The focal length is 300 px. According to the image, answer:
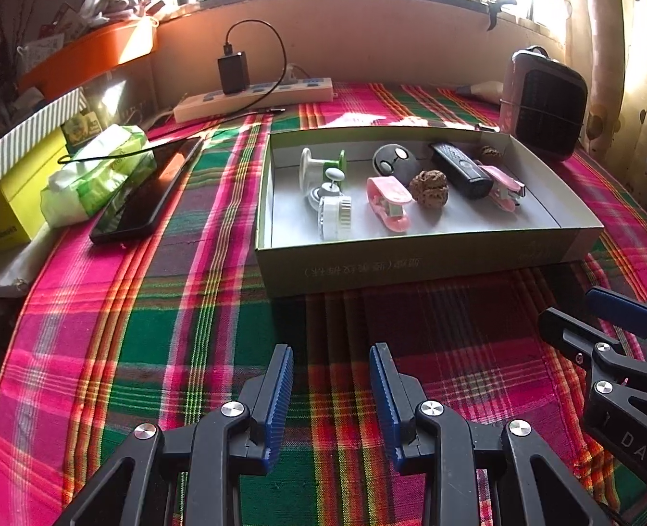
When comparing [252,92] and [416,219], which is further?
[252,92]

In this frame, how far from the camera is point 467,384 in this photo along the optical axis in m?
0.122

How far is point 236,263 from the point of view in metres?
0.181

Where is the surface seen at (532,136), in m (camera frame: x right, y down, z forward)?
(0.249, -0.156, 0.267)

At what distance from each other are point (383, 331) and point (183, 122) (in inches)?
17.61

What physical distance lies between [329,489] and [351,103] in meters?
0.450

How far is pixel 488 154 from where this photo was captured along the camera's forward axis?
0.235m

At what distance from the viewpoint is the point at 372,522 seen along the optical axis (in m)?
0.083

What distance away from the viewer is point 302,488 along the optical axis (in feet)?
0.313

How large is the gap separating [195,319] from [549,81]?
410 mm

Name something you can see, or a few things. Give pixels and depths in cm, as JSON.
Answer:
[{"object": "charger", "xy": [233, 72], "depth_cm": 37.6}, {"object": "phone", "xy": [146, 191], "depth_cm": 23.8}, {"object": "shallow green-sided box", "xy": [427, 260], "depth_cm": 15.0}]

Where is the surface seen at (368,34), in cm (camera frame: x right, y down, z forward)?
(8.2, -44.0, 44.0)

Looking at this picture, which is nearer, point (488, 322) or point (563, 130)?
point (488, 322)

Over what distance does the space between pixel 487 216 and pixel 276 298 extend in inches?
6.63

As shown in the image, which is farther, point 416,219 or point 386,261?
point 416,219

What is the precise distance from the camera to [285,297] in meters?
0.162

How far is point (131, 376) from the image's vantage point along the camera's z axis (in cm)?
13.0

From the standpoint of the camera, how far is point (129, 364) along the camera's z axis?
0.441 feet
